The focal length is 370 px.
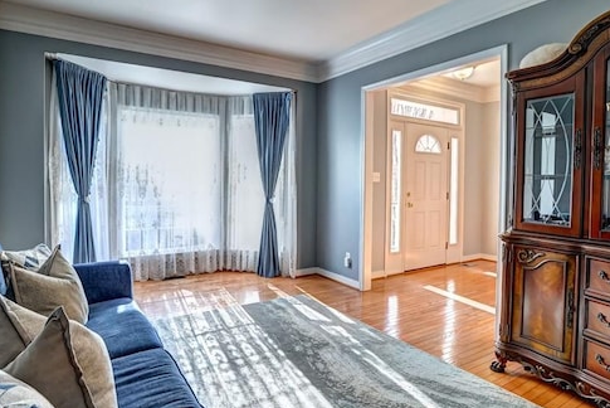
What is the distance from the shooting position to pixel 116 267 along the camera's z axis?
2.56 meters

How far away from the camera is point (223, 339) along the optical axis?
9.62ft

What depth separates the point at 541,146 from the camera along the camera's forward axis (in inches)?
93.7

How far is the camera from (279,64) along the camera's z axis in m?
4.46

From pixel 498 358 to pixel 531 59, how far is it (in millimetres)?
1987

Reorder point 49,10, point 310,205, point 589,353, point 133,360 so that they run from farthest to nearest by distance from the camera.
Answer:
point 310,205 → point 49,10 → point 589,353 → point 133,360

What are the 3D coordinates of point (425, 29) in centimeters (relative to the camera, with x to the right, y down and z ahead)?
(110, -160, 330)

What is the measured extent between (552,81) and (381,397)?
215 cm

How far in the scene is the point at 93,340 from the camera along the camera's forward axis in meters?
1.17

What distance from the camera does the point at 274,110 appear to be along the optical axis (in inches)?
187

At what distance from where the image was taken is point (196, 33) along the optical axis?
11.9ft

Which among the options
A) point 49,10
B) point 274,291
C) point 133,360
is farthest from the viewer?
point 274,291

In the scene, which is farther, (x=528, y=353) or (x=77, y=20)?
(x=77, y=20)

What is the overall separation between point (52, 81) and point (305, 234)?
10.7 feet

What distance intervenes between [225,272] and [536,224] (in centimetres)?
378

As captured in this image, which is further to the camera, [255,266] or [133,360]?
[255,266]

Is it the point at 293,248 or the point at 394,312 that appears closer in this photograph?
the point at 394,312

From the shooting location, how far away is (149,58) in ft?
12.1

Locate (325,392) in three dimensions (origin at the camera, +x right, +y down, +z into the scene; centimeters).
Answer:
(12, 112, 224)

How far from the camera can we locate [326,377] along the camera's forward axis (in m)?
2.40

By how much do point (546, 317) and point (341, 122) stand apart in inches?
118

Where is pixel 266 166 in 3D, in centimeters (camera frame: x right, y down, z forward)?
(-52, -50, 485)

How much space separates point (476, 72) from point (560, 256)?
356 cm
